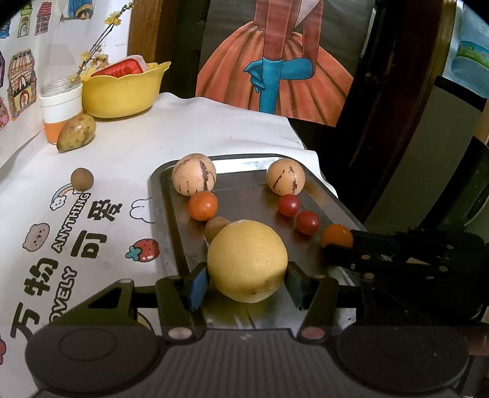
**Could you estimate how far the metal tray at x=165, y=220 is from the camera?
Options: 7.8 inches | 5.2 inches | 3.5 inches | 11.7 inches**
7.8 inches

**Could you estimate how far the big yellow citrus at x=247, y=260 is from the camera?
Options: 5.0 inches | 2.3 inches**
5.0 inches

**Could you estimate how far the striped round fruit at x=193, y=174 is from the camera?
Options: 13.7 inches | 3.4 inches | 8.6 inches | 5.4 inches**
8.6 inches

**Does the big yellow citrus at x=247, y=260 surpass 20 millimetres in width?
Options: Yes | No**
Yes

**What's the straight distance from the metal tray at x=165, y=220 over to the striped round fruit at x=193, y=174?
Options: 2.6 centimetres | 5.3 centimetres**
5.3 centimetres

